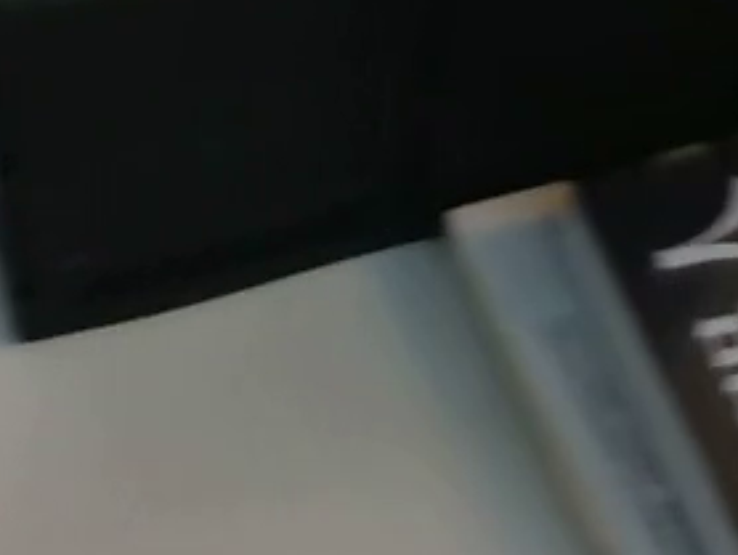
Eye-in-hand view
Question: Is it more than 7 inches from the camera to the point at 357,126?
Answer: Yes.

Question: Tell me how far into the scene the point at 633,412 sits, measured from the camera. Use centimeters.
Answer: Its depth is about 33.9 centimeters.

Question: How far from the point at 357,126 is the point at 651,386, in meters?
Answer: ~0.084 meters

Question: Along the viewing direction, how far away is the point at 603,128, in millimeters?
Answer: Its depth is about 359 millimeters.

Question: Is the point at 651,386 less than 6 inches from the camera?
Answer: No.

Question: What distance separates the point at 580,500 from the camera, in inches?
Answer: Its depth is about 13.2 inches.

